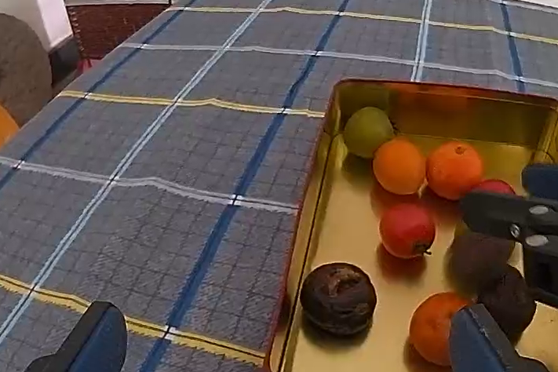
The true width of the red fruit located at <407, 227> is 3.2 cm.
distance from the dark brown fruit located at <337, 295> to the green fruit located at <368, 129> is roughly 13.7 cm
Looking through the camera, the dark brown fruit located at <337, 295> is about 23.5 cm away.
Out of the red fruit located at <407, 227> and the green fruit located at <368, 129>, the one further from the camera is the green fruit.
